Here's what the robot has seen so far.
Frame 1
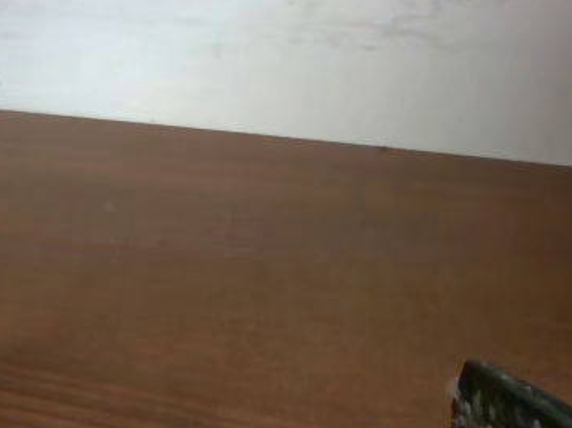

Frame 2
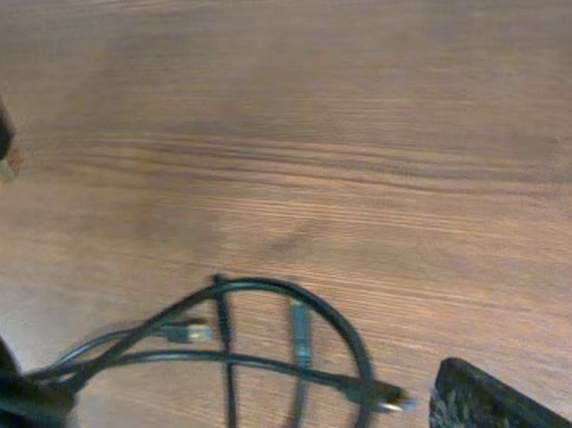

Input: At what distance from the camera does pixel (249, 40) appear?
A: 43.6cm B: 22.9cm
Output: A
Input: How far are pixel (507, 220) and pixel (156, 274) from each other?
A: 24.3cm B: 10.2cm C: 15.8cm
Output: A
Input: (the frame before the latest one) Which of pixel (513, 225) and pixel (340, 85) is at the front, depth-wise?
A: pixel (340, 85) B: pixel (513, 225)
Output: B
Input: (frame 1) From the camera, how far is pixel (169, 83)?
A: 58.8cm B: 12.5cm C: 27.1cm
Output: A
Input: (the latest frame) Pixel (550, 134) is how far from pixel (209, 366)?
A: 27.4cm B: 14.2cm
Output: A
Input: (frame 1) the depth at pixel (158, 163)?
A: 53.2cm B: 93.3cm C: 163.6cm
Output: A
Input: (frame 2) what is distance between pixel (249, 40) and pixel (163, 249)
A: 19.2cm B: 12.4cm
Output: A
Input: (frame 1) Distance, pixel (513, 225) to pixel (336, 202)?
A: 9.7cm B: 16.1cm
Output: B
